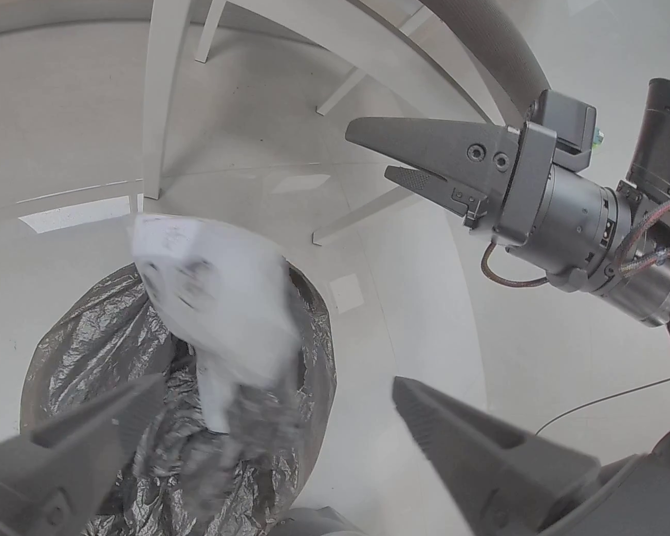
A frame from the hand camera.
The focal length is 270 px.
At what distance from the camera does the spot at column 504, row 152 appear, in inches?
Somewhere near 3.6 inches.
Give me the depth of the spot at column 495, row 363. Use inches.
Approximately 35.4 inches.
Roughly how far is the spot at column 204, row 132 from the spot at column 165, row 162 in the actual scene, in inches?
roughly 4.2 inches
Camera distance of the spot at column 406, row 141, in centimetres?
Roughly 10.8 centimetres from the viewpoint.
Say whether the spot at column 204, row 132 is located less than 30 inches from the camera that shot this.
yes
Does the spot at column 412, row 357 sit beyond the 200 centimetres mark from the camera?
no
